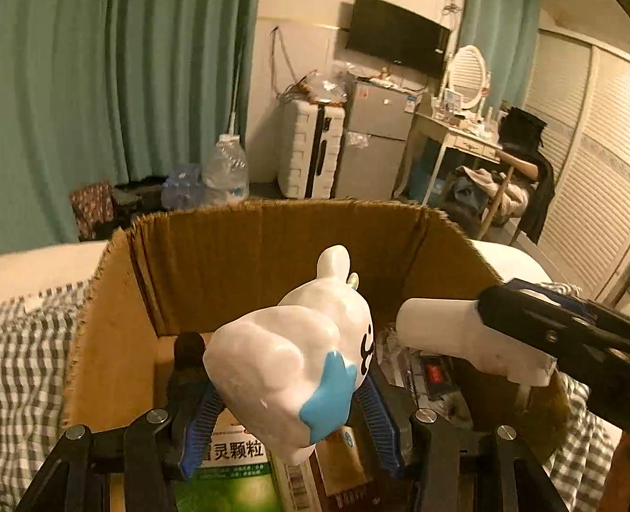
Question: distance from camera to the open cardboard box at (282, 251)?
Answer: 0.24 m

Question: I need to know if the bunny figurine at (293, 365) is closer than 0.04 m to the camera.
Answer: no

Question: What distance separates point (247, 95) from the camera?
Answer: 1.58 m

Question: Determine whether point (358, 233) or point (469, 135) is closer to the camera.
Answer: point (358, 233)

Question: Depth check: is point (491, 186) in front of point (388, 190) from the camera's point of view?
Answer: yes

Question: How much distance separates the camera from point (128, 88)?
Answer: 1.31 m

